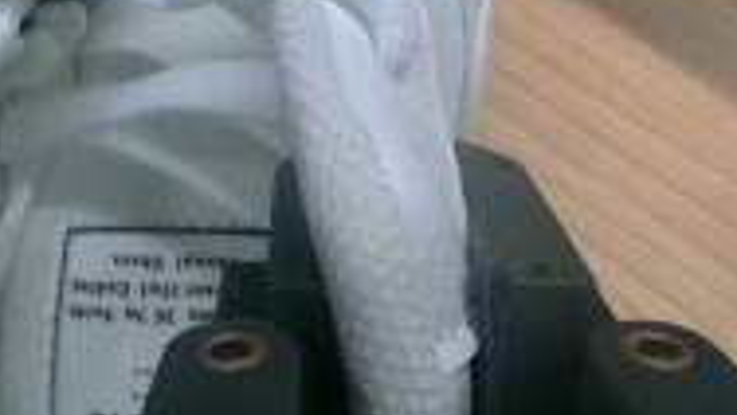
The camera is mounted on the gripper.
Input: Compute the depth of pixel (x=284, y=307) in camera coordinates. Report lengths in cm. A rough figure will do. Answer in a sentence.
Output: I'd say 8 centimetres.
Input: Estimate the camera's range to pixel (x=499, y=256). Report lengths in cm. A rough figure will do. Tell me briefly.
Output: Roughly 8 centimetres.
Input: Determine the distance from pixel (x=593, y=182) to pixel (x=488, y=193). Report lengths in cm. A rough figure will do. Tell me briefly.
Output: Straight line: 13 centimetres.
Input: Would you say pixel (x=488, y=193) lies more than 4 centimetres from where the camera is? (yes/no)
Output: Yes.
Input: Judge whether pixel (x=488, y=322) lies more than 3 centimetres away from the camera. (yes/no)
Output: Yes.
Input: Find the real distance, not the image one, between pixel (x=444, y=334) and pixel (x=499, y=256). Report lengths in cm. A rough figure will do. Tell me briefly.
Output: 1 centimetre or so.
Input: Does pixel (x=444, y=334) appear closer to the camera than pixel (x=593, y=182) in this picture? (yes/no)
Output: Yes.
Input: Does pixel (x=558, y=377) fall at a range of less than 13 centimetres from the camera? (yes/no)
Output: Yes.
